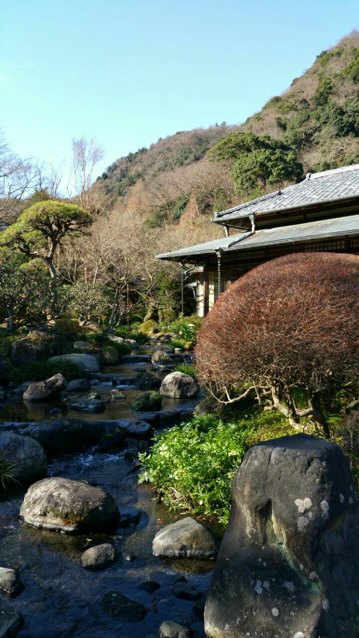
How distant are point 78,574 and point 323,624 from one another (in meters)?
2.34

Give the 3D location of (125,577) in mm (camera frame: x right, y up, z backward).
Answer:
(-495, -2386, -3990)

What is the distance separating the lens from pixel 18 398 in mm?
10797

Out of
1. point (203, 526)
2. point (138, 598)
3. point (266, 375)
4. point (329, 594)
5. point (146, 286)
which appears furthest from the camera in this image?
point (146, 286)

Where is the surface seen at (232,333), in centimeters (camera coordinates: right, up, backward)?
(65, -18, -529)

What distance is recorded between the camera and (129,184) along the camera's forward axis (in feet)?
217

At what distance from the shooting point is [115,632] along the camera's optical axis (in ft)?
10.8

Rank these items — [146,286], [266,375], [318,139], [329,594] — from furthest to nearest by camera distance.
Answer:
[318,139], [146,286], [266,375], [329,594]

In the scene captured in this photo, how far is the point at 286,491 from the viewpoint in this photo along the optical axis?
113 inches

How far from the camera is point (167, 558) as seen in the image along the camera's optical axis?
431cm

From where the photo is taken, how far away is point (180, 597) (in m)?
3.71

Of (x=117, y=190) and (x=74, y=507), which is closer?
(x=74, y=507)

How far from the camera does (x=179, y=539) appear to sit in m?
4.37

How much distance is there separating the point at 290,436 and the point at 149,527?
240 centimetres

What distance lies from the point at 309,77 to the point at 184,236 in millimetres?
39053

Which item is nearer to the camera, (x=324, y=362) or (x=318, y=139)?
(x=324, y=362)

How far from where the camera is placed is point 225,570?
304cm

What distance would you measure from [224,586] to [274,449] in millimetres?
1022

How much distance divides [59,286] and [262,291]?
1261cm

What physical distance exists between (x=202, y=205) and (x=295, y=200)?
26536 millimetres

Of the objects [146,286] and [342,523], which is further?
[146,286]

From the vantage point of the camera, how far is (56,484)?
16.6 ft

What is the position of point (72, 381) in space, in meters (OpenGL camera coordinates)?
(-2.96, -1.73, -11.93)
